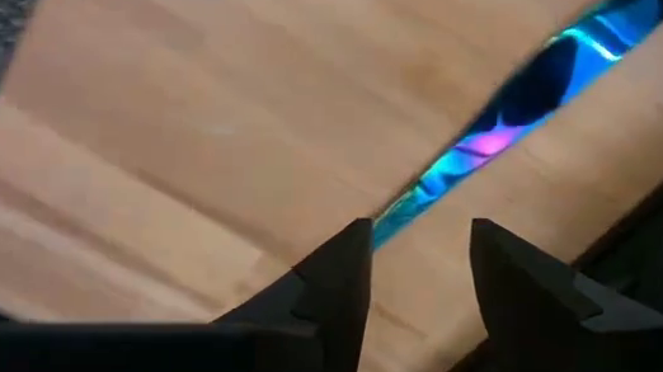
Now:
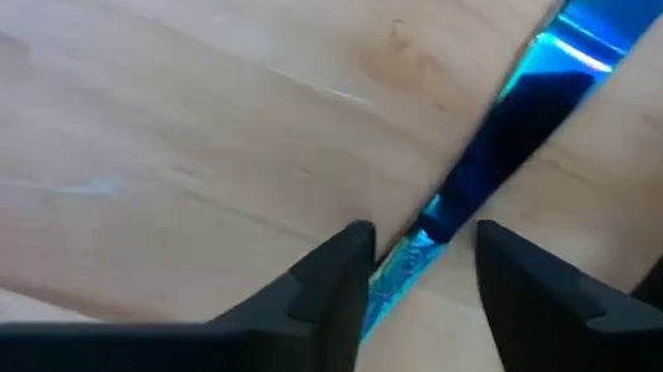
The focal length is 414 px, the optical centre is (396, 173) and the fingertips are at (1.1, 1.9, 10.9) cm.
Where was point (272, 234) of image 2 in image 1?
[319, 172]
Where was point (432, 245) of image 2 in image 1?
[426, 201]
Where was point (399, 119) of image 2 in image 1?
[415, 109]
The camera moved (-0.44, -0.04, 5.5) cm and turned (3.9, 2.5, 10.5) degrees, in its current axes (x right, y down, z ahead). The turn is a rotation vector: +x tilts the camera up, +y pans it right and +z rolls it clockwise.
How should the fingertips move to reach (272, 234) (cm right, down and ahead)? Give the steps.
Match in image 1: (319, 172)
Lens distortion: small
Corrected for the turn = (319, 172) rotated by (-3.9, -2.5, -10.5) degrees = (304, 216)
Parallax in x = 304 - 272 = 32 px
Pixels from centre = 304 - 396 = -92 px
Depth = (focal length * move right - pixels from centre * move ahead) / parallax = (414 * (-0.44) - (-92) * 5.5) / 32 = (-182.16 - (-506)) / 32 = 323.84 / 32 = 10.1 cm
Right of the camera = (x - centre x) * depth / focal length = (272 - 396) * 10.1 / 414 = -3.0 cm
Down from the camera = (y - centre y) * depth / focal length = (234 - 173) * 10.1 / 414 = 1.5 cm
From the fingertips = (right, down, depth) - fingertips = (-3.0, 1.5, 10.1) - (1.1, 1.9, 10.9) = (-4.1, -0.4, -0.8) cm
Is that point where the fingertips would close? maybe
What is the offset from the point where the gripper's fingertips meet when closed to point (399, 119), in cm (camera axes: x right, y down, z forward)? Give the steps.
Match in image 1: (415, 109)
Lens distortion: small
Corrected for the turn = (415, 109) rotated by (-3.9, -2.5, -10.5) degrees = (388, 137)
Parallax in y = 137 - 119 = 18 px
Pixels from centre = 137 - 173 = -36 px
Depth = (focal length * move down - pixels from centre * move ahead) / parallax = (414 * (-0.04) - (-36) * 5.5) / 18 = (-16.56 - (-198)) / 18 = 181.44 / 18 = 10.1 cm
Right of the camera = (x - centre x) * depth / focal length = (399 - 396) * 10.1 / 414 = 0.1 cm
Down from the camera = (y - centre y) * depth / focal length = (119 - 173) * 10.1 / 414 = -1.3 cm
From the fingertips = (right, down, depth) - fingertips = (0.1, -1.3, 10.1) - (1.1, 1.9, 10.9) = (-1.0, -3.2, -0.8) cm
Is that point where the fingertips would close? no
